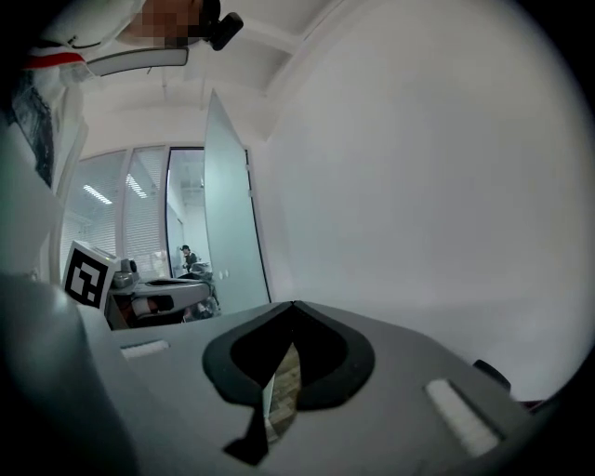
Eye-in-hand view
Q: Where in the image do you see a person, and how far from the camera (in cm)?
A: (190,255), 103.8 cm
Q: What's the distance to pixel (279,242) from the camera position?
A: About 145.0 cm
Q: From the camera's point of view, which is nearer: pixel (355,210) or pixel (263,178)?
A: Pixel (355,210)
